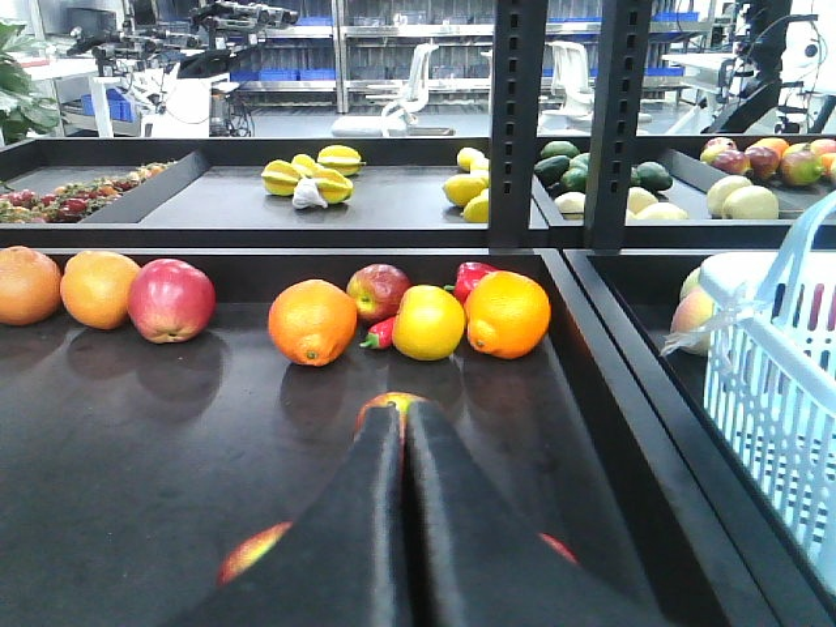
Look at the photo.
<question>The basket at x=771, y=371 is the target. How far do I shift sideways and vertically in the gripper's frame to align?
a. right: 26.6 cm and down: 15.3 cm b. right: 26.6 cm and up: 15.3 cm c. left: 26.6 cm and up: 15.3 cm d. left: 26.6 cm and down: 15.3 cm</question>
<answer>a.</answer>
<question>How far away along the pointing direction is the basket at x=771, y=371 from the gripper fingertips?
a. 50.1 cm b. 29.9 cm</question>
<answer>b.</answer>
